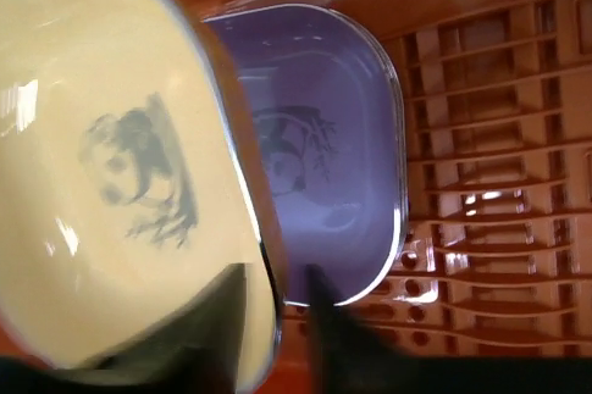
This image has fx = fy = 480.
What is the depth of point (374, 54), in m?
0.223
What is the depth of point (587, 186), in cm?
20.8
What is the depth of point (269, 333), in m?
0.138
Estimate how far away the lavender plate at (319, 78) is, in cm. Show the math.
True size ≈ 14.8 cm
Edge pixels: (289, 5), (371, 289)
Size in the image = √((371 − 289)² + (289 − 5)²) = 296 px
Distance from the camera = focal length × true size / size in the image = 480 × 14.8 / 296 = 24.0 cm
